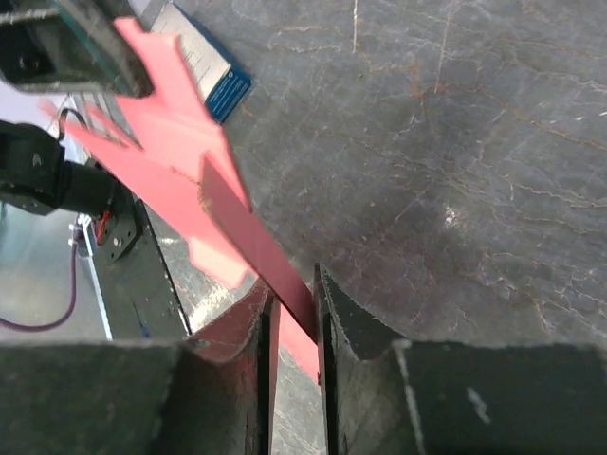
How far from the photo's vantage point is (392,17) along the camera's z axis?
30.1cm

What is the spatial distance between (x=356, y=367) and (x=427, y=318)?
8.53 inches

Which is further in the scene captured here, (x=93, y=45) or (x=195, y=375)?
(x=93, y=45)

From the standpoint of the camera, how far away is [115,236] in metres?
0.466

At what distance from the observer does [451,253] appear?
9.44 inches

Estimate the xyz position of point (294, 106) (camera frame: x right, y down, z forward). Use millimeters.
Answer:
(-7, -113, 344)

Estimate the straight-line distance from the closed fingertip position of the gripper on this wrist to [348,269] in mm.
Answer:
137

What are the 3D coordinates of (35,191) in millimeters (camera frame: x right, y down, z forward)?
(-285, -40, 392)

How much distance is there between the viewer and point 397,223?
10.42 inches

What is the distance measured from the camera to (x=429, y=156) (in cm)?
26.1

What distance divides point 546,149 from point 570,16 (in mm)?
85

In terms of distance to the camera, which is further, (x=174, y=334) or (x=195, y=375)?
(x=174, y=334)

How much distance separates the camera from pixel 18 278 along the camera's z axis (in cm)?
64.0

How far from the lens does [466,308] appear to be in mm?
228

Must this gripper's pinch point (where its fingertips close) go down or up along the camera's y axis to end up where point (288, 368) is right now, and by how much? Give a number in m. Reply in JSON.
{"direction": "down", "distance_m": 0.093}

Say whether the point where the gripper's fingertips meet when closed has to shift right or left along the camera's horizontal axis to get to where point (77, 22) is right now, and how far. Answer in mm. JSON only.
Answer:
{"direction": "left", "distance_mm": 60}

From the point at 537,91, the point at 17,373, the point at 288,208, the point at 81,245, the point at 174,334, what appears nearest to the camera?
the point at 17,373

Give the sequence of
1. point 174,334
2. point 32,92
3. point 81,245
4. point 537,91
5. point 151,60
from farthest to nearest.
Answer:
point 81,245 → point 174,334 → point 537,91 → point 32,92 → point 151,60

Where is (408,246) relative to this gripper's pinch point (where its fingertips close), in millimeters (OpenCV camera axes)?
(76, -5, 108)

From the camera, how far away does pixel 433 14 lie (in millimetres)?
280

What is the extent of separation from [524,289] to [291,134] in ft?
0.734

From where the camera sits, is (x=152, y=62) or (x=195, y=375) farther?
(x=152, y=62)

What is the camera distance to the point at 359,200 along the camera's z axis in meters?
0.286

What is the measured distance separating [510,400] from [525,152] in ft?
0.777

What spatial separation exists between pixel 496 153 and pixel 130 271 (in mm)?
403

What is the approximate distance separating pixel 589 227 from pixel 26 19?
268 mm

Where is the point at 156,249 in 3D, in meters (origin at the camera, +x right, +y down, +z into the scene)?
(-0.166, 0.025, 0.424)
